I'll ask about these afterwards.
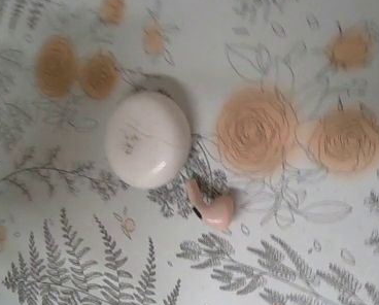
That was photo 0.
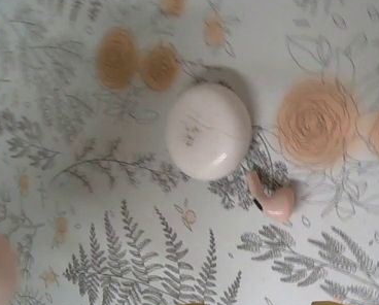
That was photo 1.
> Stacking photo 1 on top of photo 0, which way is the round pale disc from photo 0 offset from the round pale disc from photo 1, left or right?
left
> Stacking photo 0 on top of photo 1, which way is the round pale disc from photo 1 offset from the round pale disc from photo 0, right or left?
right
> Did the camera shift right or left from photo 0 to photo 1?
left
